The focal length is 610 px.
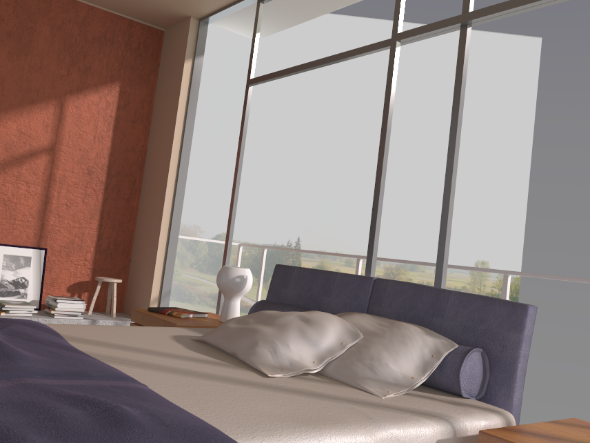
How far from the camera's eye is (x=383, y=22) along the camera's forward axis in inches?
904

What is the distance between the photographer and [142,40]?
6133mm

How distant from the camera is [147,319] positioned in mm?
3738

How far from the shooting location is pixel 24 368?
178 centimetres

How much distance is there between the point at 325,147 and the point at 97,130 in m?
17.2

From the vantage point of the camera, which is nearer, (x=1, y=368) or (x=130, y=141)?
(x=1, y=368)

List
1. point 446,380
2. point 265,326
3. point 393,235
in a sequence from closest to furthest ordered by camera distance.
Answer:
point 446,380
point 265,326
point 393,235

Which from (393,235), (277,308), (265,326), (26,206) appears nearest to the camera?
(265,326)

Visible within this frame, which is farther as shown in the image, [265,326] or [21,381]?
[265,326]

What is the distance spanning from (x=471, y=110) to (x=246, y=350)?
858 inches

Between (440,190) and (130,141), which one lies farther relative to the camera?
(440,190)

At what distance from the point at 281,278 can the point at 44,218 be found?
3.06 metres

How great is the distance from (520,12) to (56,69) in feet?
13.9

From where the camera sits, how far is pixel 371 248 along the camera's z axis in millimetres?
3583

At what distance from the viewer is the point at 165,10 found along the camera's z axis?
18.8ft

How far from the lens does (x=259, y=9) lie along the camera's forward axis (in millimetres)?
5083

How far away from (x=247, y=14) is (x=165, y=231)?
214 centimetres

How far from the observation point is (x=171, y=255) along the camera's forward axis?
5.73 metres

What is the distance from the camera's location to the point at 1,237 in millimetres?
5430

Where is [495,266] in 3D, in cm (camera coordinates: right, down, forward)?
(734, 163, 2220)

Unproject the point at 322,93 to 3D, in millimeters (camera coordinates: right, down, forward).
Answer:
(1029, -4820, 22898)

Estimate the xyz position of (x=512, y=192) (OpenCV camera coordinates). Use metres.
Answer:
(8.05, -1.08, 22.33)

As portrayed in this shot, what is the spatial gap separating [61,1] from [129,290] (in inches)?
109
